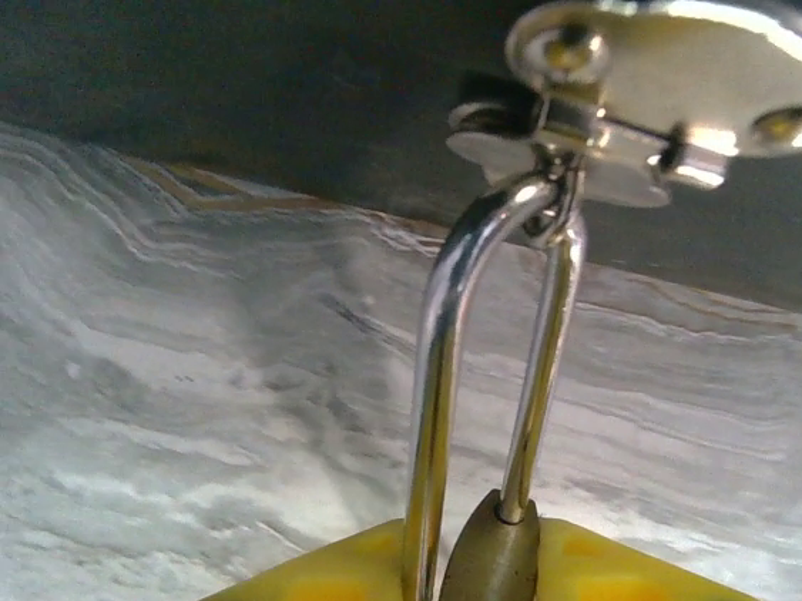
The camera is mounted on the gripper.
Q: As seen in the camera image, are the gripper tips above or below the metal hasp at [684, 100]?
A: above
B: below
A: B
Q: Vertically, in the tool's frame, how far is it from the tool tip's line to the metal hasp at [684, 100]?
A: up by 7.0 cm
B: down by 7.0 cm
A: A
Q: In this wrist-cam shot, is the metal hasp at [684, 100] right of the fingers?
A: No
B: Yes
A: B
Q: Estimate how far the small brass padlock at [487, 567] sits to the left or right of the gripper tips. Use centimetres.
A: right by 0.2 cm
